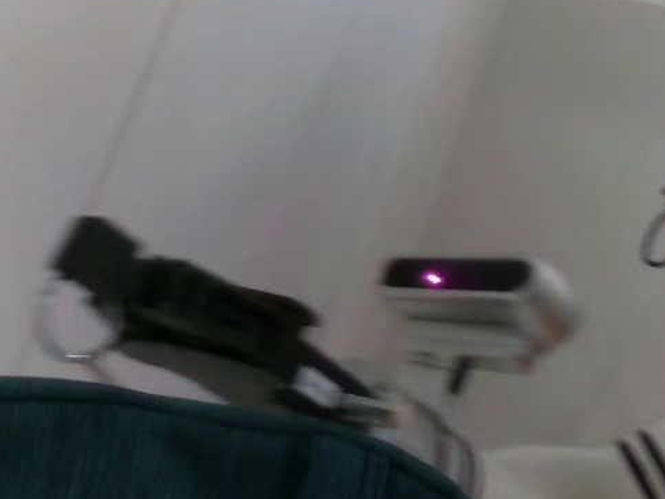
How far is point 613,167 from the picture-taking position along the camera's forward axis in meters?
1.744

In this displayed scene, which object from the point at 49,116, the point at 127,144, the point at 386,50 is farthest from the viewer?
the point at 386,50

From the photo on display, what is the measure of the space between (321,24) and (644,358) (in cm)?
104.9

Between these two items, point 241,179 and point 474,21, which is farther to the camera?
point 474,21

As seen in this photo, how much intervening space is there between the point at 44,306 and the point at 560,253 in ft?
4.175

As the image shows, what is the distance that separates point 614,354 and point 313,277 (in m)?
0.754

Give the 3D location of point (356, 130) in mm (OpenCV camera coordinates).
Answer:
(34, -171, 1214)

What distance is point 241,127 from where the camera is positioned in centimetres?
87.8

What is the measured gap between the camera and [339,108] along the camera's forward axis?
1.125m

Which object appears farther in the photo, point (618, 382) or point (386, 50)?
point (618, 382)

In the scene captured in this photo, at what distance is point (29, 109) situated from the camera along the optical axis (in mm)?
574

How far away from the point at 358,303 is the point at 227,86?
29.46 inches

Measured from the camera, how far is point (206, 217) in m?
0.864

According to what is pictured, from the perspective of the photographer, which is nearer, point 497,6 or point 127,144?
point 127,144

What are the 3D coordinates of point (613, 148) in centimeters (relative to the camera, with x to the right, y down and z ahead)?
(56.9, -20.5, 174.8)

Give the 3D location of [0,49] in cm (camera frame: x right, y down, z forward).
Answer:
(-21.1, -12.8, 53.3)

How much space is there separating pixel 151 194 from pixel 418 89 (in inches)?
31.13

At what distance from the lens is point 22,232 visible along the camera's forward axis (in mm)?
606

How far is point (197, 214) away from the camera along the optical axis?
0.843 meters

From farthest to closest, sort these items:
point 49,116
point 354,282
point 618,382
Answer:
point 618,382 > point 354,282 > point 49,116

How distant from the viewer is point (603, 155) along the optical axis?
1749 millimetres

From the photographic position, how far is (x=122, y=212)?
716 mm

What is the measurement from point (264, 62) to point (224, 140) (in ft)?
0.329
